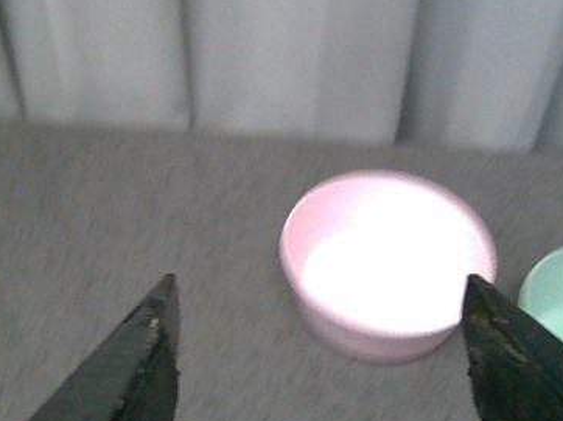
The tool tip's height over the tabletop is 24 cm.
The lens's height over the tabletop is 32 cm.
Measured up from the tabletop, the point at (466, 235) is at 5 cm.
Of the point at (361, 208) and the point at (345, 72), the point at (361, 208) is lower.
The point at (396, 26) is 12 cm above the tabletop.
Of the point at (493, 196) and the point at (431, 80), the point at (493, 196) is lower.
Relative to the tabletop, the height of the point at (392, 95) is 6 cm.
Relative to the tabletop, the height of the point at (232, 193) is 0 cm.
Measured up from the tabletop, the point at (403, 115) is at 3 cm.
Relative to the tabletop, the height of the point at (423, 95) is 5 cm.
